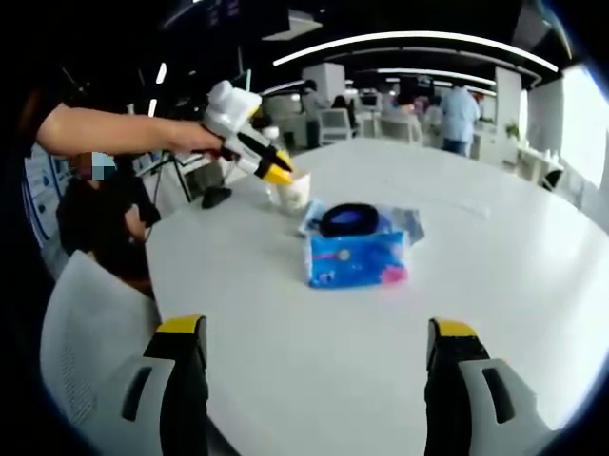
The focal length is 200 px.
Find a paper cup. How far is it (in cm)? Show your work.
Location: (292, 194)
Opposite edges: (277, 192), (309, 192)
Size in pixels = 309 - 277 = 32 px
True size: about 6.3 cm
Depth = focal length * true size / size in pixels = 200 * 6.3 / 32 = 39.4 cm
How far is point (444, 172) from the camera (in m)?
0.56
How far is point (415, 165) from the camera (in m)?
0.61
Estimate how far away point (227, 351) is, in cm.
18.9
